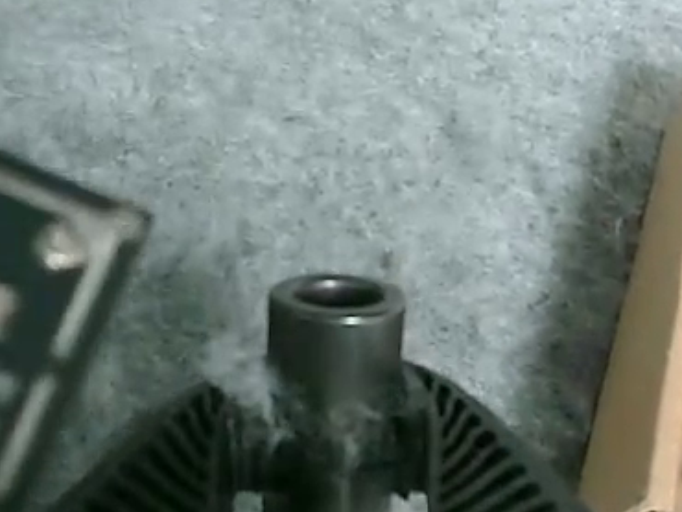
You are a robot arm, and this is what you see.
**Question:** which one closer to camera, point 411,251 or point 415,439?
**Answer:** Point 415,439.

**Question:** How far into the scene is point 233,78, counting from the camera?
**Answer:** About 24 cm.

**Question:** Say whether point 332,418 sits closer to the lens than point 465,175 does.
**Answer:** Yep.

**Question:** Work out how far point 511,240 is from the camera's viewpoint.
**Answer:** About 23 cm.

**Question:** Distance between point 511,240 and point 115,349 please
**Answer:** About 11 cm.

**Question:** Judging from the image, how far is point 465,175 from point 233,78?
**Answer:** About 7 cm.

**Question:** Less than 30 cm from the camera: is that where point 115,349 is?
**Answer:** Yep.

